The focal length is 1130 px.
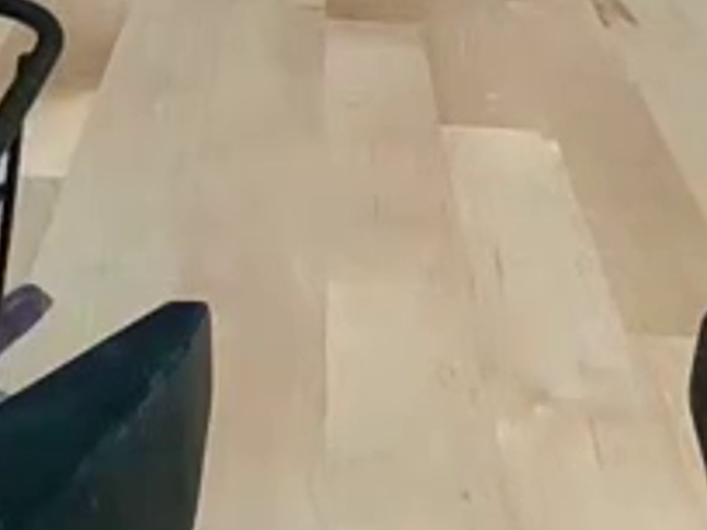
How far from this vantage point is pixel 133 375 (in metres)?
0.09

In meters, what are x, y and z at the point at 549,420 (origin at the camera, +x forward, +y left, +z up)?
(0.326, -0.056, -0.044)

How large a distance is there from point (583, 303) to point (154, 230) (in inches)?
5.77

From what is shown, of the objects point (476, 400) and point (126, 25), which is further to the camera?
point (126, 25)

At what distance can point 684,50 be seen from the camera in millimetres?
551

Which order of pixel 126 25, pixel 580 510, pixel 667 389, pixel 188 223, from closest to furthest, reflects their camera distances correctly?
pixel 580 510 < pixel 667 389 < pixel 188 223 < pixel 126 25

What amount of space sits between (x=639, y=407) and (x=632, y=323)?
40 millimetres

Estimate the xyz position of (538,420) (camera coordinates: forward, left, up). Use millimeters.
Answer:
(326, -53, -44)

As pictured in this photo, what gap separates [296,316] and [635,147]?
0.19 metres

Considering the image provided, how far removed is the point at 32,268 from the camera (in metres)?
0.36

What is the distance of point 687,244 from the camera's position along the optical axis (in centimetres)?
40.7

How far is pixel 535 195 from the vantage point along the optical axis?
1.397ft

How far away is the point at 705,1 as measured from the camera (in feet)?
2.00

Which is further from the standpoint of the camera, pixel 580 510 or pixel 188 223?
pixel 188 223

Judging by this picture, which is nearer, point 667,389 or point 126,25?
point 667,389

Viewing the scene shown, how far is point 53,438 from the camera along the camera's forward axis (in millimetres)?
76

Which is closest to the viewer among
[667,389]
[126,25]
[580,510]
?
[580,510]

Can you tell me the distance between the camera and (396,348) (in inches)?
13.63

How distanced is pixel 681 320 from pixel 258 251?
14.2 cm

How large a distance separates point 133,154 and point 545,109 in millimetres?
179

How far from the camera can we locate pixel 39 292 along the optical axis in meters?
0.34

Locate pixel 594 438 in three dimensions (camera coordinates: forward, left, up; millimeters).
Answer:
(321, -68, -48)

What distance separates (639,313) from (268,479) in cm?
14.2
